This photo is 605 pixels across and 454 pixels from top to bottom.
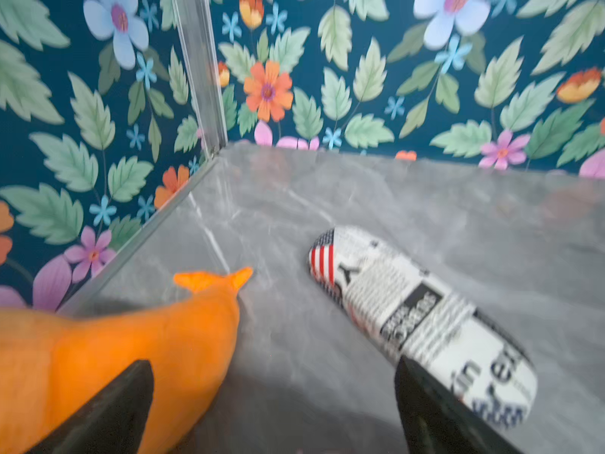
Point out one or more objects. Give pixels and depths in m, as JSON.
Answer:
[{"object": "newspaper-print cylinder", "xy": [419, 318], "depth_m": 0.174}, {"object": "orange soft toy", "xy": [85, 354], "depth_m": 0.109}]

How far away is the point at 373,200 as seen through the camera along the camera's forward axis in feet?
1.12

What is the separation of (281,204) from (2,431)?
0.28 m

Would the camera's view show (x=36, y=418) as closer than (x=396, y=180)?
Yes

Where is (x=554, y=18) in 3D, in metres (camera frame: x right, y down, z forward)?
(0.301, -0.235, 0.337)

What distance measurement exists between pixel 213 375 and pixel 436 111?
0.45 m

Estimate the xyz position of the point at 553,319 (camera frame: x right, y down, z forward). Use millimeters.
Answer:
(200, 69, 222)

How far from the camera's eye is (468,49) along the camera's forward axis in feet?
1.20

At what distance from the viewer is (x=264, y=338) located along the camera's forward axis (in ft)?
0.64

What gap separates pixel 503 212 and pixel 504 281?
0.12 metres

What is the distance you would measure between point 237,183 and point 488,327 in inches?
12.57

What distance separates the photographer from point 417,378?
0.263 ft

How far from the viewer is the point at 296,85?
429mm

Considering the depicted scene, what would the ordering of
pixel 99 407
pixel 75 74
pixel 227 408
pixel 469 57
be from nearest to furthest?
pixel 99 407 → pixel 227 408 → pixel 75 74 → pixel 469 57

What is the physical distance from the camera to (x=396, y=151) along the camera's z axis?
0.46m

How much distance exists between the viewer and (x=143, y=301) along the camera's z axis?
0.723ft

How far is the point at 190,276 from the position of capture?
0.23 meters

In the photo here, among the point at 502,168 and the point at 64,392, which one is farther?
the point at 502,168
